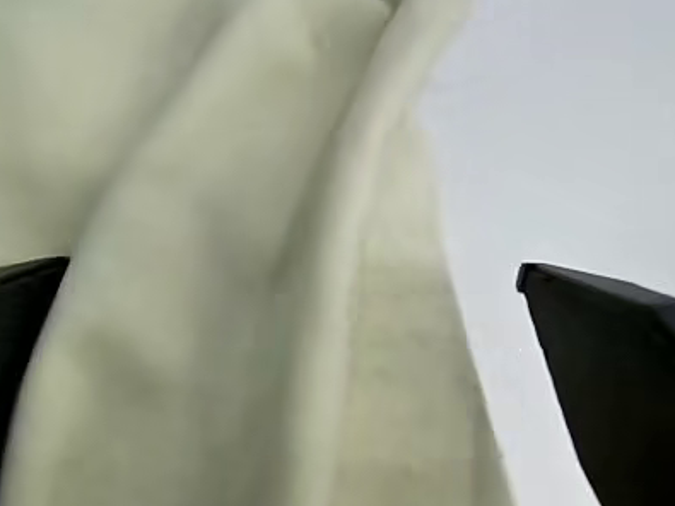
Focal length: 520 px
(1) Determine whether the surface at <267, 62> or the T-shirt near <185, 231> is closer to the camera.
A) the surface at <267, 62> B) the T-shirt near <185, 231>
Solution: B) the T-shirt near <185, 231>
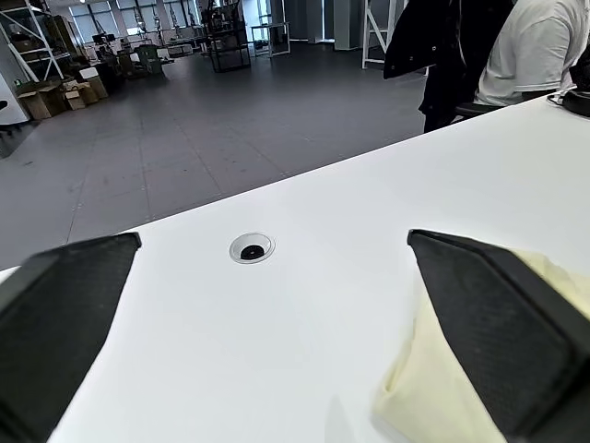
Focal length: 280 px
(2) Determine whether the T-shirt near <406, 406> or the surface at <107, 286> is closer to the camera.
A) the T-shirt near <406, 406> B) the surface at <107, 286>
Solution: B) the surface at <107, 286>
